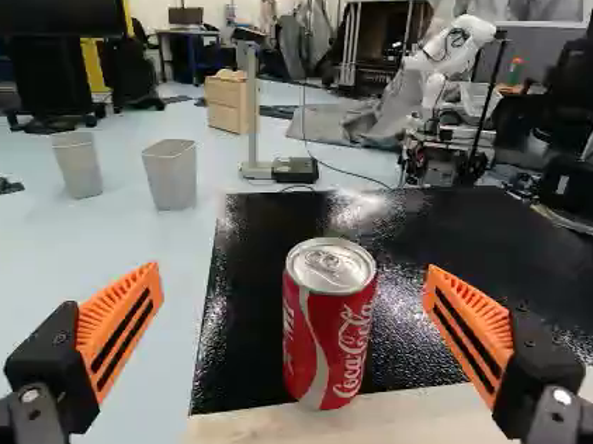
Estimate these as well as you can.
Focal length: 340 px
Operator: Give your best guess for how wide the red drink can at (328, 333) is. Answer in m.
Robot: 0.056 m
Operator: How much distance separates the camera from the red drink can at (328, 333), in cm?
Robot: 19.9 cm
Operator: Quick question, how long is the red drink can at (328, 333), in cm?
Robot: 12.0 cm
